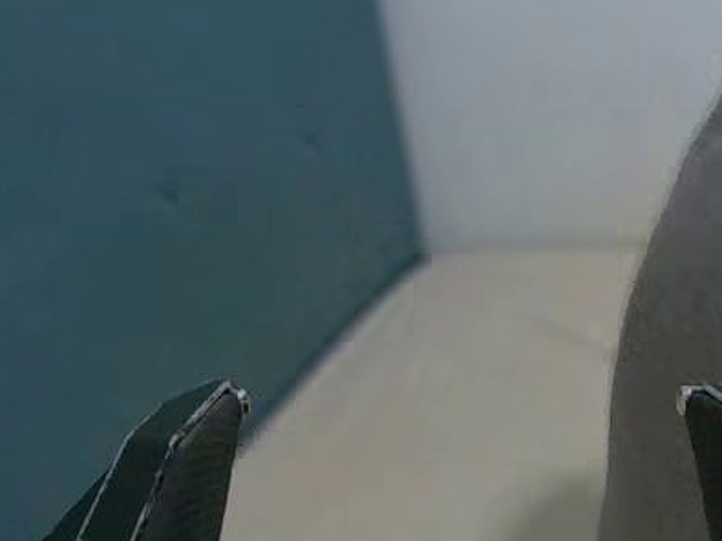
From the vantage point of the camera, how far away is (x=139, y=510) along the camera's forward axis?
0.251 ft

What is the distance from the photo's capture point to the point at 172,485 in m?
0.082

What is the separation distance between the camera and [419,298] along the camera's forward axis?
90.7 centimetres

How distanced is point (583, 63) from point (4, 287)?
0.622 m

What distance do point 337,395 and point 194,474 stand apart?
70.1 cm

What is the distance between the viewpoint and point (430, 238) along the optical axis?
101.4 cm

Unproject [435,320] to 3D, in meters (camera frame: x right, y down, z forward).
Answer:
(0.087, 0.058, 0.855)

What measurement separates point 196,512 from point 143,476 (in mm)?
10

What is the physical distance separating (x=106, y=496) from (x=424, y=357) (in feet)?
2.398

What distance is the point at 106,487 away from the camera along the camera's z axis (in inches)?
3.18

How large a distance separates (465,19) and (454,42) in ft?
0.098

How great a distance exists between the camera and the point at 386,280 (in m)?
0.934

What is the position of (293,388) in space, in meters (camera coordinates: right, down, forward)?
(-0.071, 0.127, 0.800)

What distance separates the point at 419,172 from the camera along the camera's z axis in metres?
0.980

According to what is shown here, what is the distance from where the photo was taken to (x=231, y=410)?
0.106m

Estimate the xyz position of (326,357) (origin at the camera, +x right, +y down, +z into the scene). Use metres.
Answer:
(-0.038, 0.098, 0.843)

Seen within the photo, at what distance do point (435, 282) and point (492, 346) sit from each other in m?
0.172

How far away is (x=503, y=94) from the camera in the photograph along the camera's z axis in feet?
2.893
